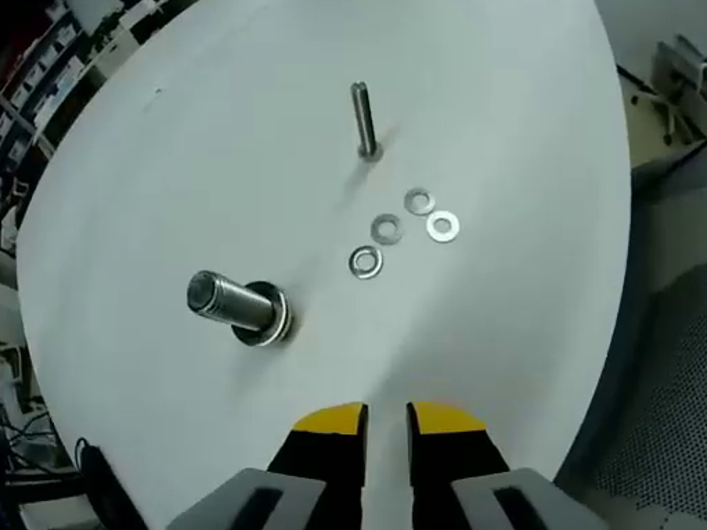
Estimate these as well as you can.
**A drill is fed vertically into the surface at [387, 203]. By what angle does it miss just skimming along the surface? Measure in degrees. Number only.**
90

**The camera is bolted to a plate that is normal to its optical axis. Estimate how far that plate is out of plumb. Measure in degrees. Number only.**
69

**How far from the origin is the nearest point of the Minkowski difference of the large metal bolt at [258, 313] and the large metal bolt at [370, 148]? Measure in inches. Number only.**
4

